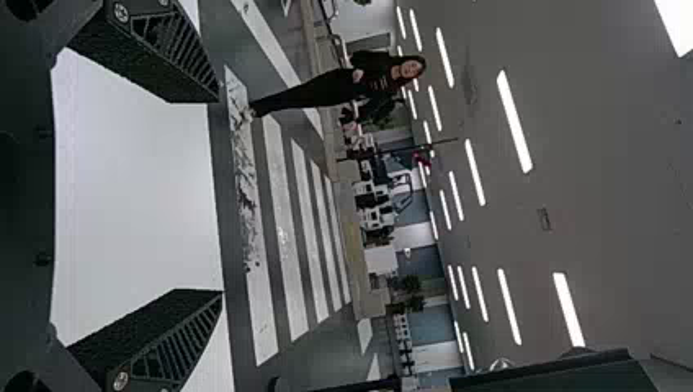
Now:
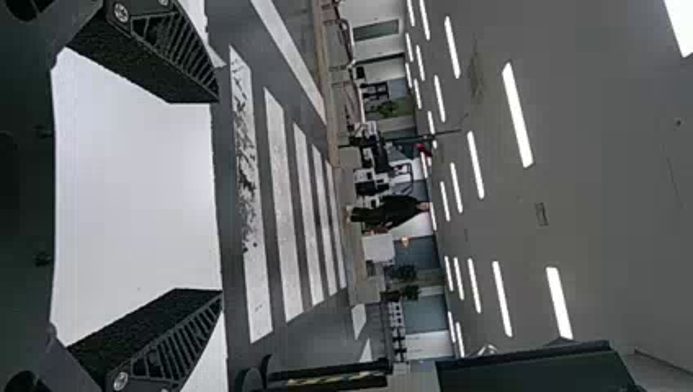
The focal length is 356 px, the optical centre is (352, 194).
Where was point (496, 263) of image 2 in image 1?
[501, 271]
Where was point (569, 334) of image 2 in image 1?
[581, 339]
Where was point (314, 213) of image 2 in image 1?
[315, 228]
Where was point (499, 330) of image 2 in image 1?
[508, 339]
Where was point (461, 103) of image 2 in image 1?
[457, 112]
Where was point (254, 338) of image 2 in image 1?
[259, 361]
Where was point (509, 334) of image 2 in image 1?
[518, 342]
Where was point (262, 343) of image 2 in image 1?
[268, 365]
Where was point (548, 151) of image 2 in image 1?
[547, 155]
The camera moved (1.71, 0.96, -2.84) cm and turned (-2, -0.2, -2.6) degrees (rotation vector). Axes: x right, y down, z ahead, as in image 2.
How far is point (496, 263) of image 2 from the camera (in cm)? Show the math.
In image 1: (501, 271)
Lens distortion: small
Corrected for the turn = (501, 271) rotated by (2, 0.2, 2.6) degrees = (498, 265)
Parallax in x = 498 - 496 = 2 px, too small to triangulate
Depth by eye ≈ 622.7 cm
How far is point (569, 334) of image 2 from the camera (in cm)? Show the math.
In image 1: (581, 339)
Lens distortion: small
Corrected for the turn = (581, 339) rotated by (2, 0.2, 2.6) degrees = (573, 335)
Parallax in x = 573 - 569 = 4 px, too small to triangulate
Depth by eye ≈ 368.3 cm
